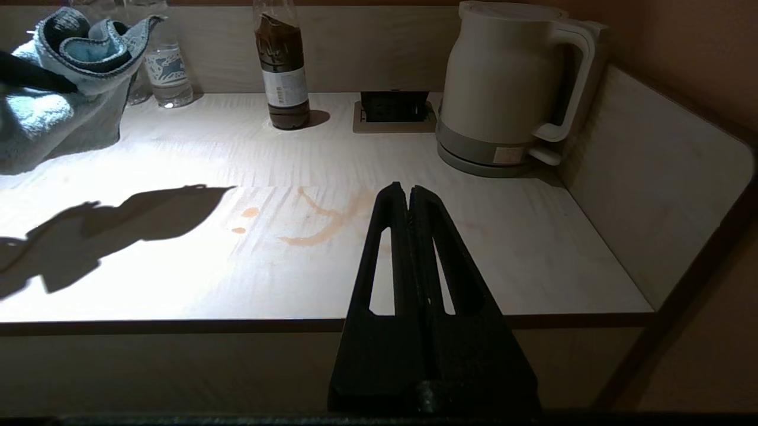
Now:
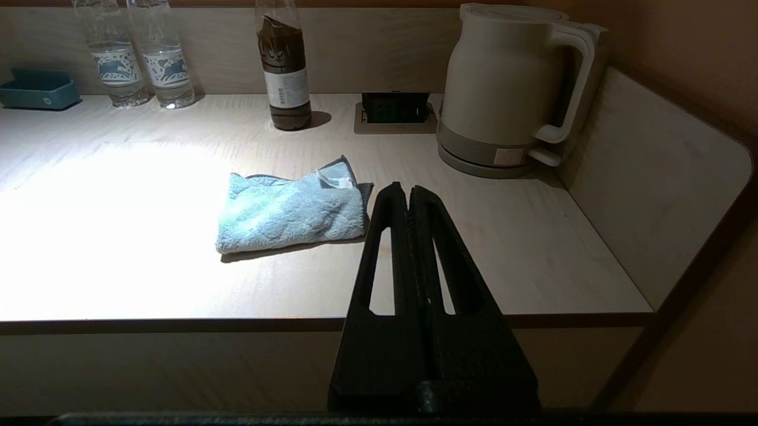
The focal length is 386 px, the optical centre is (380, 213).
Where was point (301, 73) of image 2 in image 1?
[300, 72]
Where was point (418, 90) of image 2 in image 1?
[417, 88]
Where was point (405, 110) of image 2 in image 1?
[405, 109]
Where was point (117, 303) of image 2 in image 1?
[114, 304]
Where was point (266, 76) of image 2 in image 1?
[264, 74]
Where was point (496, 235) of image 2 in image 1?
[496, 235]
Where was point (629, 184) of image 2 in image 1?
[630, 183]
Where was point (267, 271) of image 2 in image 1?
[265, 271]
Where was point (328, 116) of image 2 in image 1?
[327, 115]
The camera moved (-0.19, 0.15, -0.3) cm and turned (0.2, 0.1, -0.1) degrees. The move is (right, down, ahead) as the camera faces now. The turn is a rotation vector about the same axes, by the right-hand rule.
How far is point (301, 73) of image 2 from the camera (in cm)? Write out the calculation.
Same point in image 1: (300, 72)
Lens distortion: small
With the camera's turn undone = (300, 72) rotated by (-0.2, -0.1, 0.1) degrees = (300, 73)
Parallax in x = 300 - 301 = -1 px, too small to triangulate
Depth by eye ≈ 57.0 cm
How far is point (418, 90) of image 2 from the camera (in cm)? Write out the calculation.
Same point in image 1: (417, 88)
Lens distortion: small
With the camera's turn undone = (417, 88) rotated by (-0.2, -0.1, 0.1) degrees = (416, 90)
Parallax in x = 416 - 418 = -2 px, too small to triangulate
Depth by eye ≈ 73.6 cm
